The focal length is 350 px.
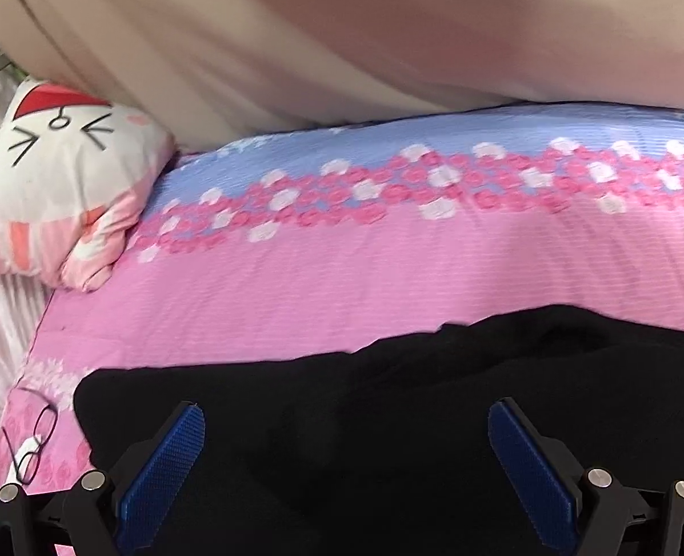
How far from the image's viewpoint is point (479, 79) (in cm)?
36.6

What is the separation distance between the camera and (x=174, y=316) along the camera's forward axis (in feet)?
1.167

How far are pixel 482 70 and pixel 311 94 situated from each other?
0.229m

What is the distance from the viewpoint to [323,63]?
390 millimetres

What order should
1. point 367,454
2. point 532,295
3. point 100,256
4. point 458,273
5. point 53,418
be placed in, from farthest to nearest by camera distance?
point 100,256, point 53,418, point 458,273, point 532,295, point 367,454

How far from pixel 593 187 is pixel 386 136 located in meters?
0.272

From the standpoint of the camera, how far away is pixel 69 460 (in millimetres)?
270

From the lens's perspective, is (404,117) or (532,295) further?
(404,117)

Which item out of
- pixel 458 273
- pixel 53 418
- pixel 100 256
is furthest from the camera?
pixel 100 256

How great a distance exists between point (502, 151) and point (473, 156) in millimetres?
37

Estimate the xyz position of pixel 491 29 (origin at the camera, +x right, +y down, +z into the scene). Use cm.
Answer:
(15.1, -26.1, 27.6)

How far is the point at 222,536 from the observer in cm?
18.7

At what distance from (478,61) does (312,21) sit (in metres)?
0.194

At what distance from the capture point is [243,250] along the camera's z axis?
386mm

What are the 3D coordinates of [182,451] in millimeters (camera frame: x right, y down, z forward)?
(-51, 54, 94)

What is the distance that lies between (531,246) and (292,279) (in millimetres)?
222

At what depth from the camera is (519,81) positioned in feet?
1.150

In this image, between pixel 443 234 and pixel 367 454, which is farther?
pixel 443 234

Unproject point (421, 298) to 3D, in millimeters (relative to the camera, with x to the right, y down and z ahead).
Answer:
(64, 16, 282)

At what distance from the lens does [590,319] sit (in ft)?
0.674

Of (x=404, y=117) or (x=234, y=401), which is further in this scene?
(x=404, y=117)

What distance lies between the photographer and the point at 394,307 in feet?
0.930

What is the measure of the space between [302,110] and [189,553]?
1.771ft
